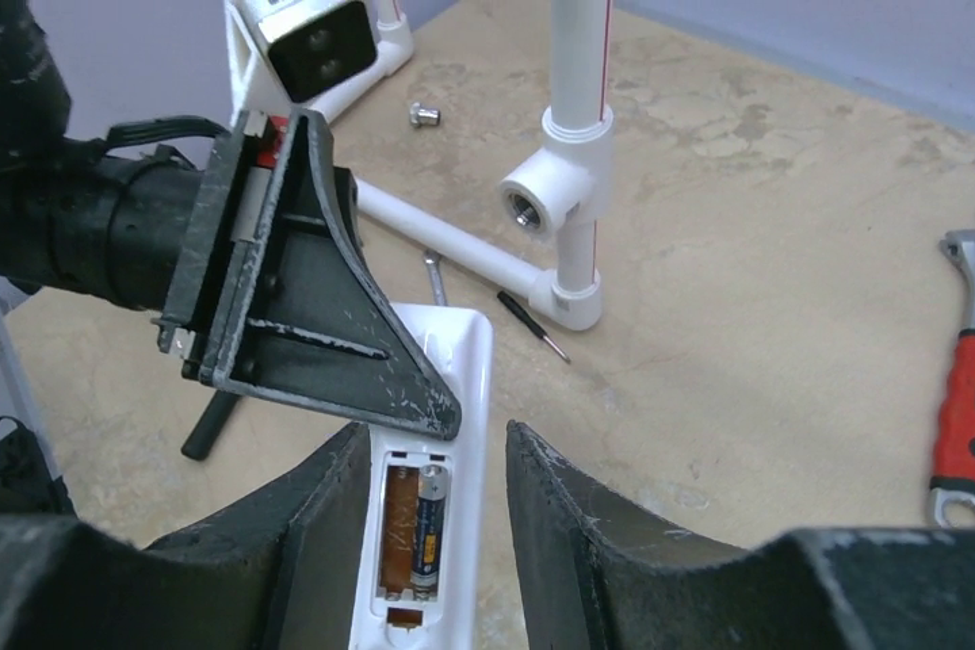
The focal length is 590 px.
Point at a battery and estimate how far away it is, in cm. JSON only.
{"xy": [434, 474], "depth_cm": 20.7}
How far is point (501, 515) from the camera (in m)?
0.37
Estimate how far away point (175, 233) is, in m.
0.20
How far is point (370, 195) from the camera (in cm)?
52.5
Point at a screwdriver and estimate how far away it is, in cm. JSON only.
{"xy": [505, 298], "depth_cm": 45.4}
